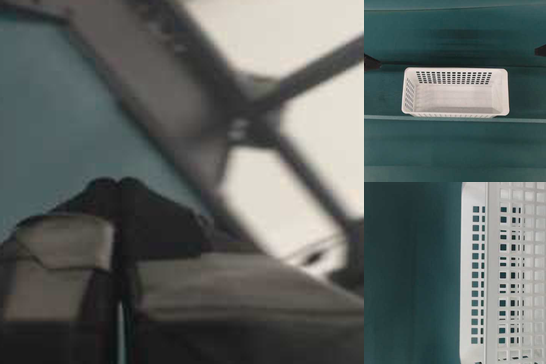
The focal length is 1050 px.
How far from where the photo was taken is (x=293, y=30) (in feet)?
4.84

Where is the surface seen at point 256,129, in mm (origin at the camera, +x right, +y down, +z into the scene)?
(71, -51, 1017)

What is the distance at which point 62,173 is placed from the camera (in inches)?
29.54

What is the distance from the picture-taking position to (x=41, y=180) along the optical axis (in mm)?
729

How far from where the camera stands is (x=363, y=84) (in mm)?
1506

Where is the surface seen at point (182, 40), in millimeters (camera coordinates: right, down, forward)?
(0, -131, 970)

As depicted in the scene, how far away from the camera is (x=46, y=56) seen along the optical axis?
2.596 feet

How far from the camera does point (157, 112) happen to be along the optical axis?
0.89 meters

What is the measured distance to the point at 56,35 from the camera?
2.670 ft

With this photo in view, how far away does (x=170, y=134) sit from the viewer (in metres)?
0.88

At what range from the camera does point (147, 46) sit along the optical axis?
3.041ft
